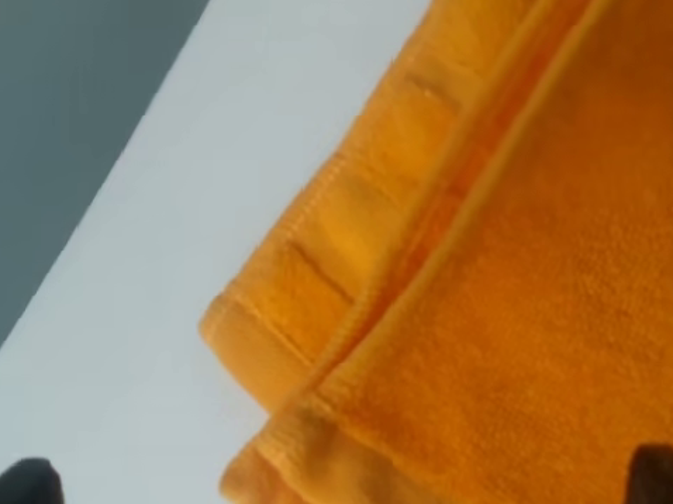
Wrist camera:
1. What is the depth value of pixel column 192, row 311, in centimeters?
26.7
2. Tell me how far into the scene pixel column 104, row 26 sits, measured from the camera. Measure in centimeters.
33.3
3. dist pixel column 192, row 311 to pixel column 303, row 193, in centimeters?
5.3
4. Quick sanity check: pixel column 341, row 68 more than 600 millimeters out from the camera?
No.
